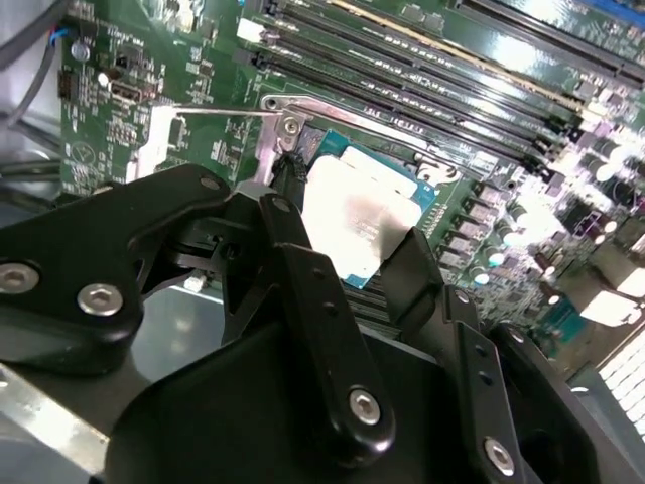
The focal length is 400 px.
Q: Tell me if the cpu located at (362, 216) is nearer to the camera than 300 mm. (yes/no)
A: Yes
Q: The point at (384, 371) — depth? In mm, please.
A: 83
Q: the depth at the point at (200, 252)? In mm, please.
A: 107
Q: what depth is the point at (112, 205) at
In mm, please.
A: 82
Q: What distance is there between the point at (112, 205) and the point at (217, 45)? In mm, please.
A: 122
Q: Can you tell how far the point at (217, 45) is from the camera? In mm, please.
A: 176
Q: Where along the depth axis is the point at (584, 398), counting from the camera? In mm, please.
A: 217
